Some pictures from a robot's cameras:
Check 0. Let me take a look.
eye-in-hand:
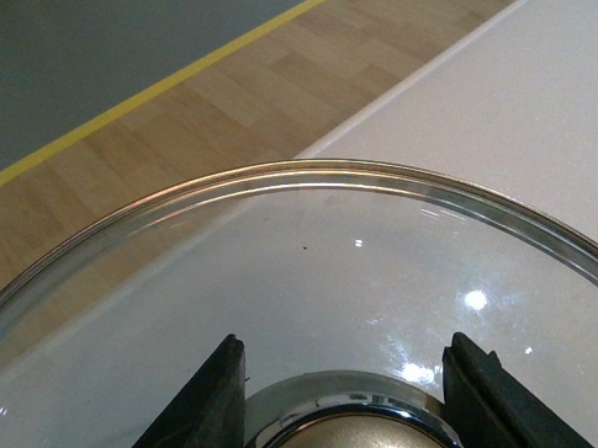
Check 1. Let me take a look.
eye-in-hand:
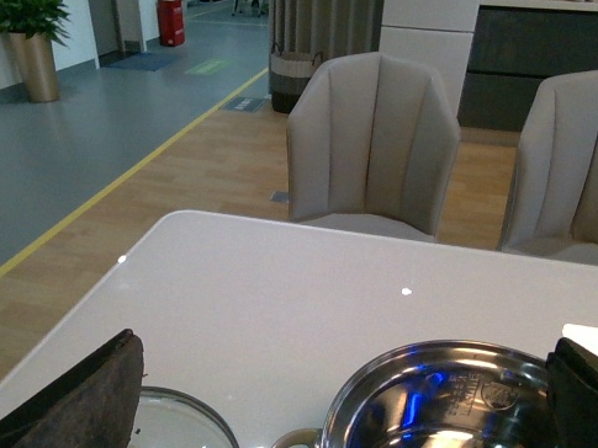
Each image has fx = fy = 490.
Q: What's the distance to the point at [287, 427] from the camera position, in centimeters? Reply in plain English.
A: The distance from the camera to the point at [287, 427] is 48.8 cm.
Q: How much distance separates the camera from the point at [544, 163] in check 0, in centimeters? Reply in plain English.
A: The depth of the point at [544, 163] in check 0 is 30.7 cm.
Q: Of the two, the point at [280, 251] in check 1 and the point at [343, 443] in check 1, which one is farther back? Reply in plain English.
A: From the camera's viewpoint, the farther of the point at [280, 251] in check 1 and the point at [343, 443] in check 1 is the point at [280, 251] in check 1.
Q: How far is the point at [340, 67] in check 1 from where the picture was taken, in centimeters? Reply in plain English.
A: The point at [340, 67] in check 1 sits 135.7 cm from the camera.
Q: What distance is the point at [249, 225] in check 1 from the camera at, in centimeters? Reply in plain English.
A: The distance between the lens and the point at [249, 225] in check 1 is 87.1 cm.
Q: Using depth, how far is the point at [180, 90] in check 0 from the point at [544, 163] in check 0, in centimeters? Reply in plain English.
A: The distance from the point at [180, 90] in check 0 to the point at [544, 163] in check 0 is 148.6 cm.
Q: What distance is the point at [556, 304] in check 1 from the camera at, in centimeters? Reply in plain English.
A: The distance between the lens and the point at [556, 304] in check 1 is 68.2 cm.
